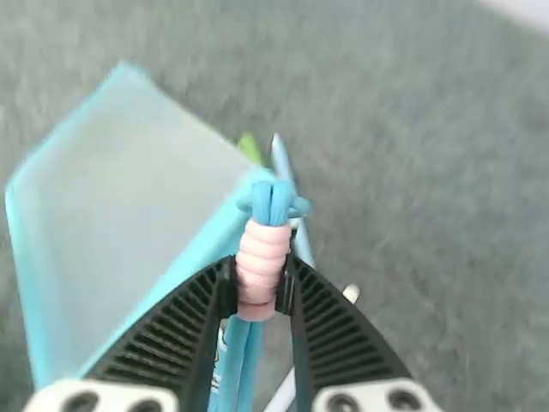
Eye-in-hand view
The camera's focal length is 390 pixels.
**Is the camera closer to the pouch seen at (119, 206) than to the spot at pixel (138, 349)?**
No.

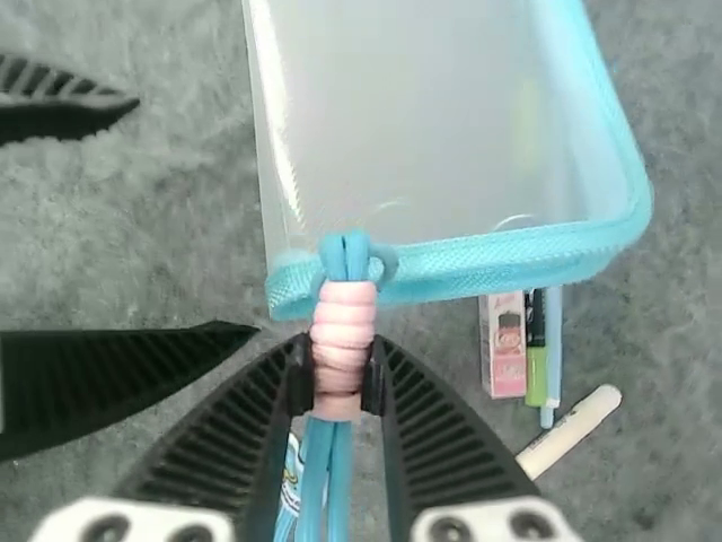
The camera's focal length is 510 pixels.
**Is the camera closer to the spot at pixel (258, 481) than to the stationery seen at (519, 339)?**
Yes.

